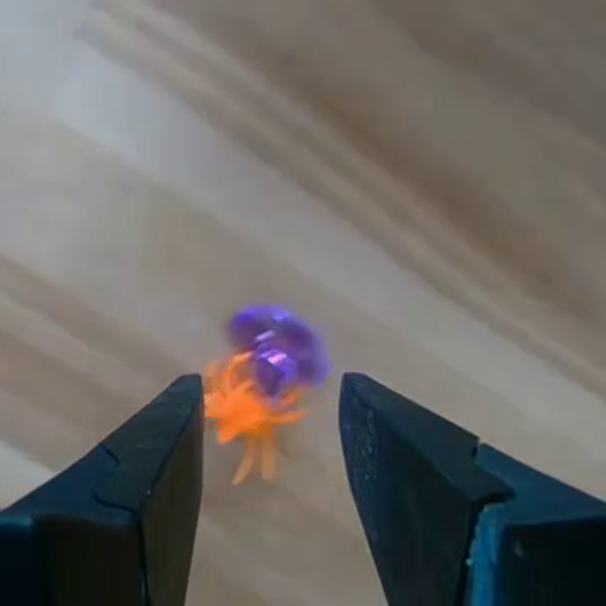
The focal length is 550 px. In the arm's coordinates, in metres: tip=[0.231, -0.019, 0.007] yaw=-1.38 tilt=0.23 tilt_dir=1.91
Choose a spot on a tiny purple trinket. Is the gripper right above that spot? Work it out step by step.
Tiny purple trinket: at (271, 334)
Spot straight below the gripper: (291, 355)
Offset right in the image ~ -0.004 m
Offset up in the image ~ 0.005 m
Image right, in the arm's axes = (cos(yaw), sin(yaw)) = (cos(-1.38), sin(-1.38)) = (0.190, -0.982)
Image up, in the arm's axes = (-sin(yaw), cos(yaw)) = (0.982, 0.190)
Move = offset right * image right + offset up * image up = -0.004 * (0.190, -0.982) + 0.005 * (0.982, 0.190) = (0.004, 0.005) m
New position = tip + move = (0.231, -0.019) + (0.004, 0.005) = (0.235, -0.014) m
Distance to move = sqrt(0.004**2 + 0.005**2) = 0.006 m
Lined up (within 0.02 m)? 0.006 < 0.02, so yes
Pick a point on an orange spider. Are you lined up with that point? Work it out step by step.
Orange spider: at (244, 413)
Spot straight below the gripper: (291, 355)
Offset right in the image ~ -0.010 m
Offset up in the image ~ -0.017 m
Image right, in the arm's axes = (cos(yaw), sin(yaw)) = (cos(-1.38), sin(-1.38)) = (0.190, -0.982)
Image up, in the arm's axes = (-sin(yaw), cos(yaw)) = (0.982, 0.190)
Move = offset right * image right + offset up * image up = -0.010 * (0.190, -0.982) + (-0.017) * (0.982, 0.190) = (-0.019, 0.007) m
New position = tip + move = (0.231, -0.019) + (-0.019, 0.007) = (0.212, -0.012) m
Distance to move = sqrt((-0.019)**2 + 0.007**2) = 0.02025 m
Lined up (within 0.02 m)? 0.02025 >= 0.02, so no
